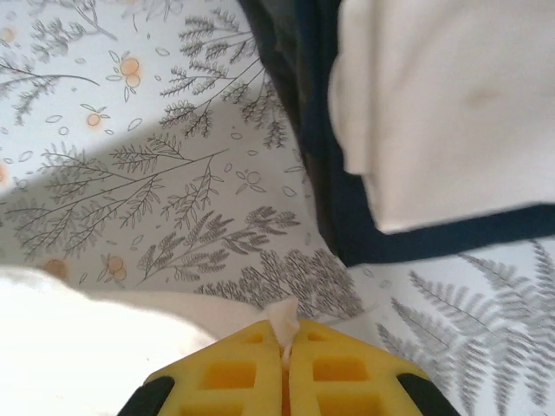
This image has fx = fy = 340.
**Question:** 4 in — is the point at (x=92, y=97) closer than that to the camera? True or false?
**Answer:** false

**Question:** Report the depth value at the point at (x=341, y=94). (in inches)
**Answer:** approximately 5.1 in

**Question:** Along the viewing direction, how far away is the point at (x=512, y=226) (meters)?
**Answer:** approximately 0.146 m

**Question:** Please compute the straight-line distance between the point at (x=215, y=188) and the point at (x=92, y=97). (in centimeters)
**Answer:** approximately 10.6 cm

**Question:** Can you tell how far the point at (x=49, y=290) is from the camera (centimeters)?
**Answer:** approximately 19.9 cm

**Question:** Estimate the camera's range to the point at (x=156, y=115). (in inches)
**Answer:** approximately 8.7 in

